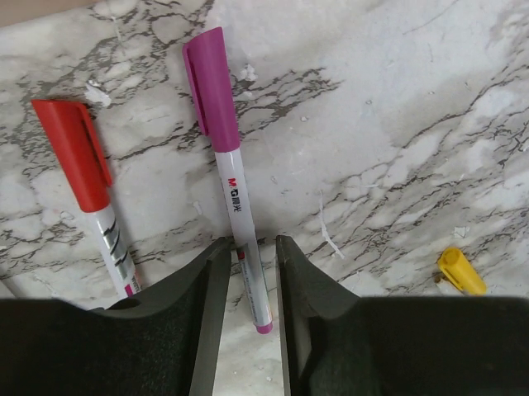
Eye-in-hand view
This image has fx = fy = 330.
### Which direction, left or right, would a camera pan that heads away from the yellow cap seen at (455, 264)?
Left

### If a grasp were aimed at the exact centre of this view, on which side of the gripper would the yellow cap seen at (455, 264) be, right or left?
Right

